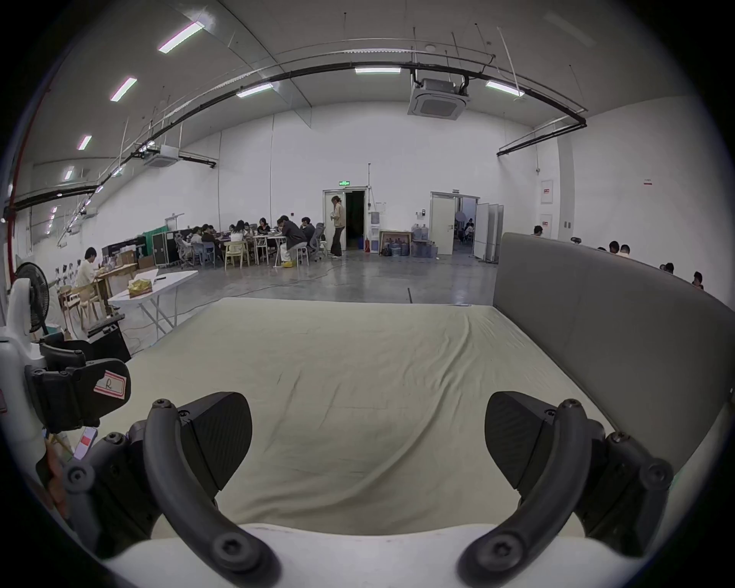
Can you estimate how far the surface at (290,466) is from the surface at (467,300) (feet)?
~10.3 ft
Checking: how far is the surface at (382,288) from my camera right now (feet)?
~11.6 ft
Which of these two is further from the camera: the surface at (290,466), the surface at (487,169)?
the surface at (487,169)
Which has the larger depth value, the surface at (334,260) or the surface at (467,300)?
the surface at (334,260)
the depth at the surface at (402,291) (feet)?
~11.0 ft
